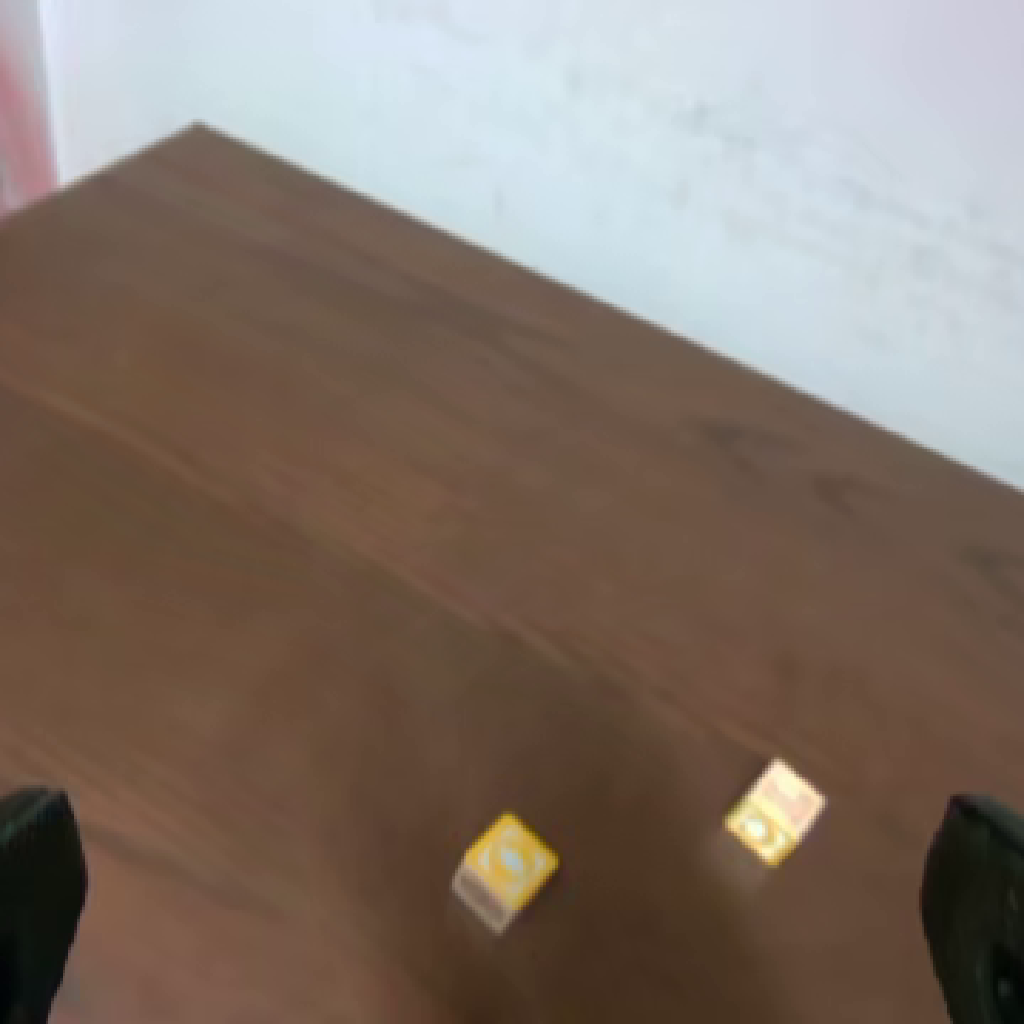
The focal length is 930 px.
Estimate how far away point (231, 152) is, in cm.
76.9
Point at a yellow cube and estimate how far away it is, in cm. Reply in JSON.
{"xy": [504, 868], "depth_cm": 37.5}
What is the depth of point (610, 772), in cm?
45.0
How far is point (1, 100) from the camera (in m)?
0.86
